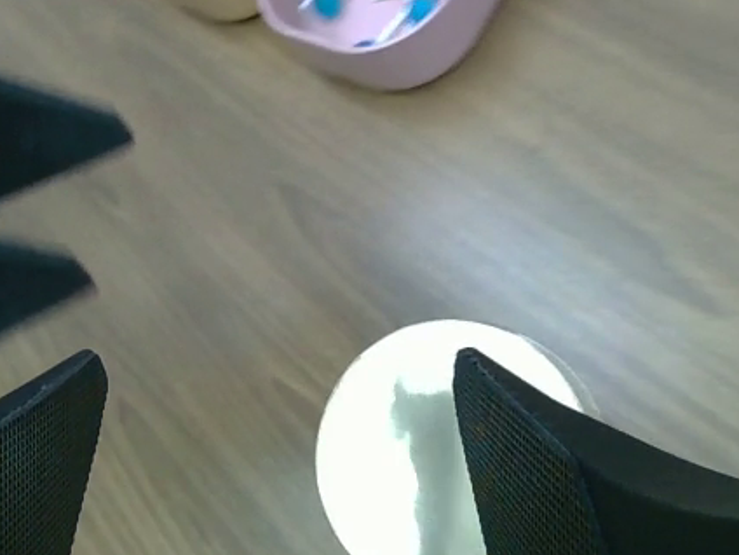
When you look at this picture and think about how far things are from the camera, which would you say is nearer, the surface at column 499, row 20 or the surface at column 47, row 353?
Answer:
The surface at column 499, row 20
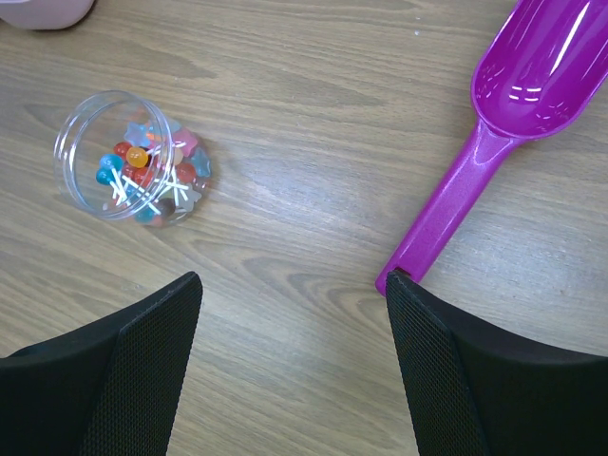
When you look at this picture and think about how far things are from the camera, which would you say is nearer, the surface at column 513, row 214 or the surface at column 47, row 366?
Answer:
The surface at column 47, row 366
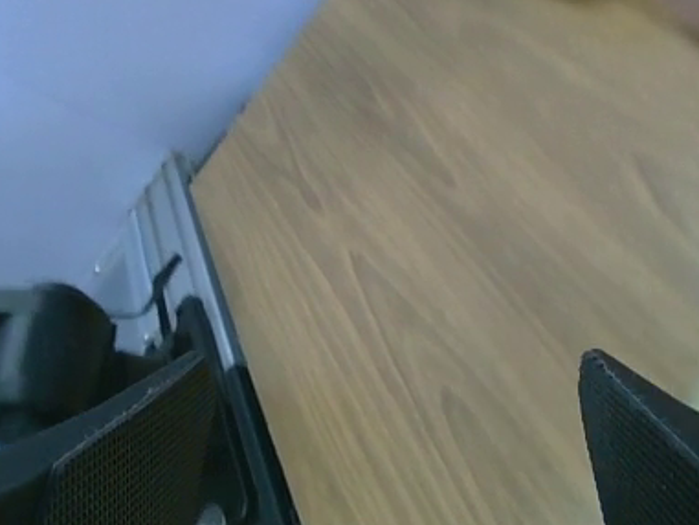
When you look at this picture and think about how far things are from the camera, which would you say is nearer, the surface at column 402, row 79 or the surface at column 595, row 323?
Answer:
The surface at column 595, row 323
